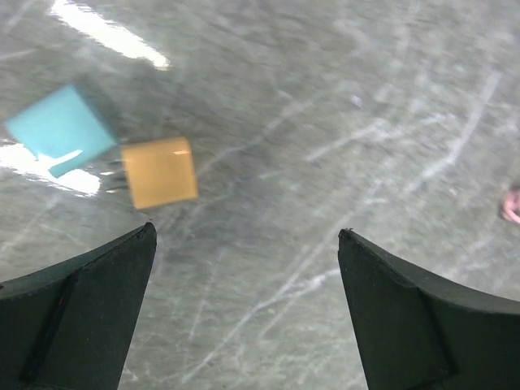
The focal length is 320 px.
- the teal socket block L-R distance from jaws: left 10.9 centimetres
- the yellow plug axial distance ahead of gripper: 6.2 centimetres
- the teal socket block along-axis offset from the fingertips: 6.0 centimetres
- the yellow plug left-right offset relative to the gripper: left 6.0 centimetres
